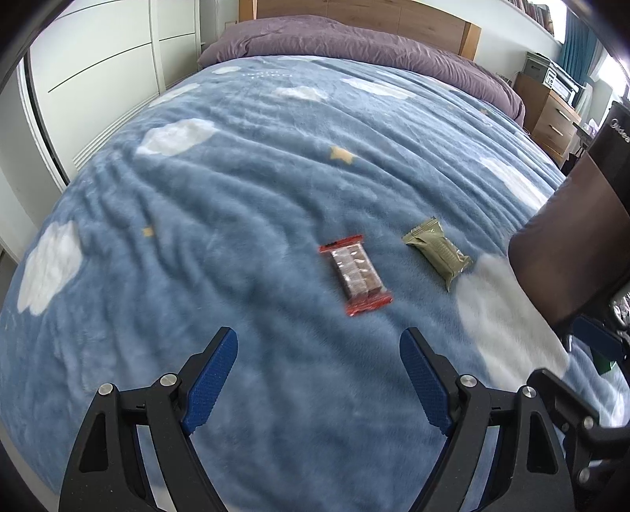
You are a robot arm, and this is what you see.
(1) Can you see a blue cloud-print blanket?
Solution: Yes.
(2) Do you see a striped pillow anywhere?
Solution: No.
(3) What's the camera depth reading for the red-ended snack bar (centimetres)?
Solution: Around 16.4 cm.
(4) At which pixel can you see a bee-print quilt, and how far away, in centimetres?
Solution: I can't answer that: there isn't a bee-print quilt in the photo.
